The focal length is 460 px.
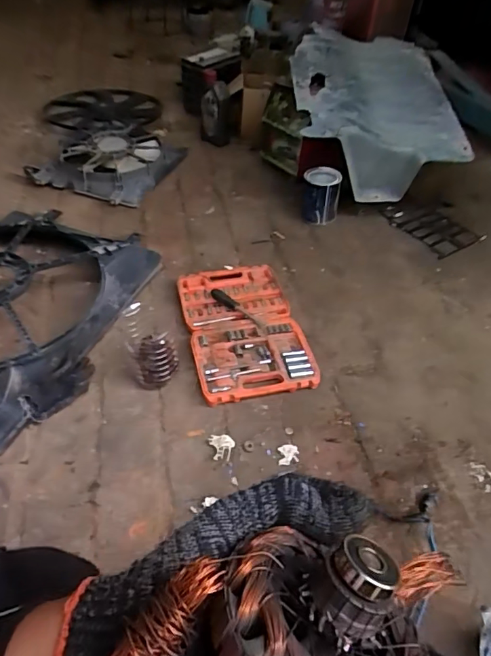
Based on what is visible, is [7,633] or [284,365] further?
[284,365]

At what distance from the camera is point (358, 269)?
1206 mm

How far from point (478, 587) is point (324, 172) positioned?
103.6cm

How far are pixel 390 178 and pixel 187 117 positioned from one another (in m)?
1.06

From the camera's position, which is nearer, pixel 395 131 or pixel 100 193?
pixel 395 131

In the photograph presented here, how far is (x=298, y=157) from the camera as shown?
1350 mm

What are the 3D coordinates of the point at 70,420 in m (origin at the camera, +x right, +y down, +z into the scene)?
(-0.336, 0.177, 0.884)

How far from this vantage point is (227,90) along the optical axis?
161.8 centimetres

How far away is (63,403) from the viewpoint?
0.90 metres

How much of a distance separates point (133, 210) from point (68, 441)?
0.76 metres

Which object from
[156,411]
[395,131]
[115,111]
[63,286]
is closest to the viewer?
[156,411]

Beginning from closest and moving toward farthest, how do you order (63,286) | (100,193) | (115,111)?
1. (63,286)
2. (100,193)
3. (115,111)

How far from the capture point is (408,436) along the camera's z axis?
0.89m

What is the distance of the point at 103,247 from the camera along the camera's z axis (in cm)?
116.0

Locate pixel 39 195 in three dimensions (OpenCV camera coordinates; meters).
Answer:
(-0.643, -0.414, 1.436)

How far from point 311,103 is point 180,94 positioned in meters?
0.85

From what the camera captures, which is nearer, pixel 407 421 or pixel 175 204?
pixel 407 421

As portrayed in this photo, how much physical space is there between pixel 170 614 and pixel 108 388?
32.87 inches

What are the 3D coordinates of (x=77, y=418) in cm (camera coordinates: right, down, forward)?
(-32.4, 17.5, 88.8)

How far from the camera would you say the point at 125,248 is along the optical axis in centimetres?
118.0

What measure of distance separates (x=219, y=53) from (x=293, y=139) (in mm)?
686

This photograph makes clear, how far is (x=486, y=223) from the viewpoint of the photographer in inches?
55.41

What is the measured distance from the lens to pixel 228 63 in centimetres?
173.8
